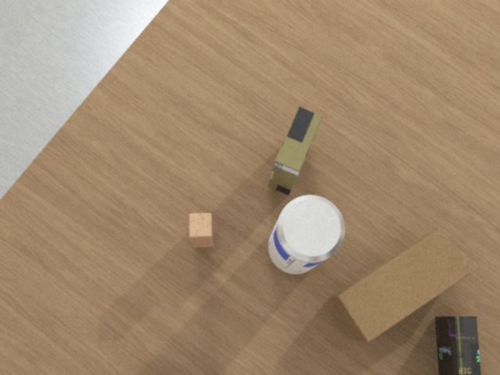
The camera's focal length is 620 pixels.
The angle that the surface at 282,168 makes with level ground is 89 degrees.
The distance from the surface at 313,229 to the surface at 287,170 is 7 centimeters.
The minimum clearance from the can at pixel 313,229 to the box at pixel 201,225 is 5 centimeters.
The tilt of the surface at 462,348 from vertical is 90 degrees.
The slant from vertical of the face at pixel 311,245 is 90 degrees.
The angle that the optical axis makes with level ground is 78 degrees.
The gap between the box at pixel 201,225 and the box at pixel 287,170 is 7 centimeters.
